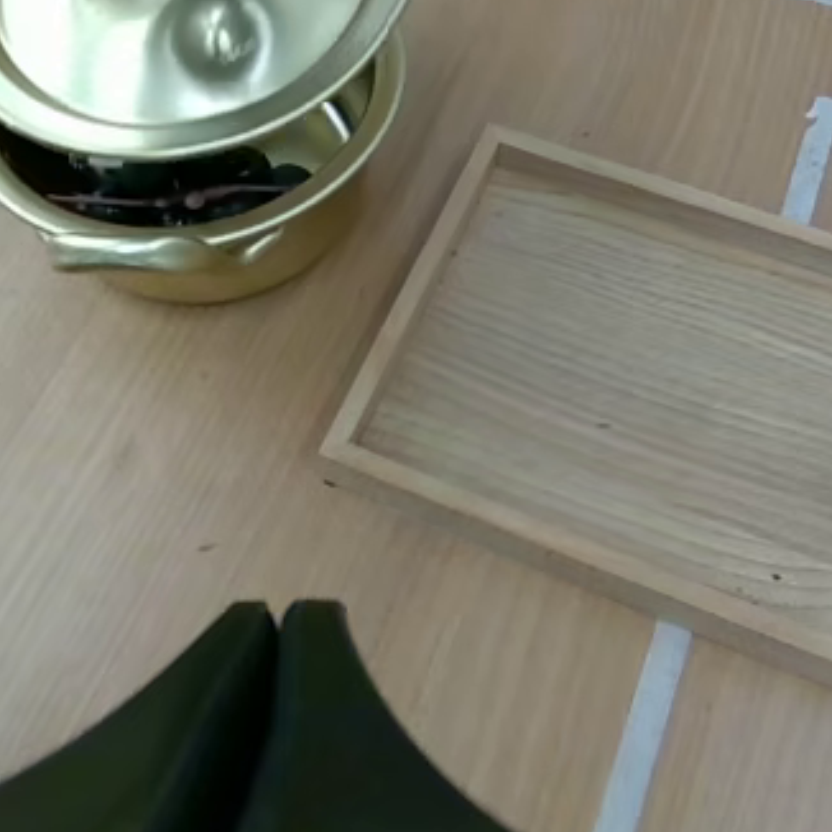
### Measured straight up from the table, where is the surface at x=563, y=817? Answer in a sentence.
The surface at x=563, y=817 is 0 mm above the table.

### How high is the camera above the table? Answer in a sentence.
The lens's height over the table is 338 mm.

